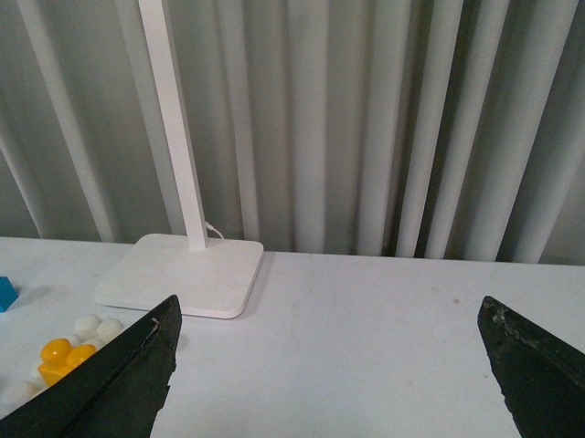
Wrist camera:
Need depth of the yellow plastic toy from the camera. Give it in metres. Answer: Around 0.356 m.
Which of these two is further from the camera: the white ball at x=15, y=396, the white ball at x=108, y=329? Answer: The white ball at x=108, y=329.
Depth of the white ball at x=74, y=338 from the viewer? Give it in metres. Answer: Around 0.426 m.
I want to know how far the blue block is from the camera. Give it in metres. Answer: Around 0.515 m.
